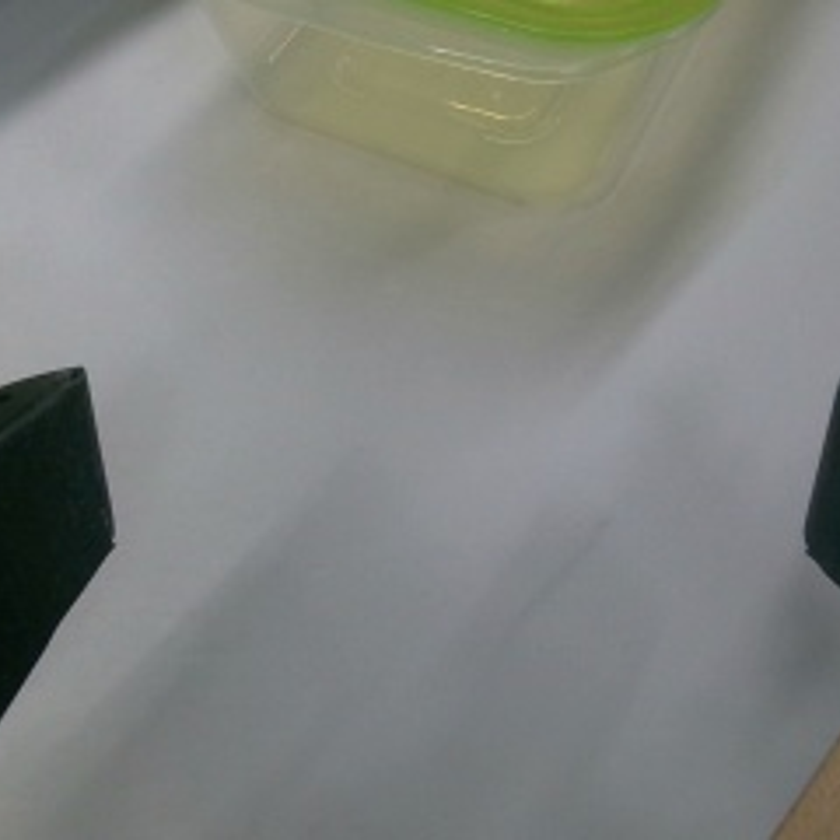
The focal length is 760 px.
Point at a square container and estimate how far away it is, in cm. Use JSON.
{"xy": [488, 89], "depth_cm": 17.3}
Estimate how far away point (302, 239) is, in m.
0.157
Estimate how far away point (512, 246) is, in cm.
15.4
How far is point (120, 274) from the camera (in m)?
0.156
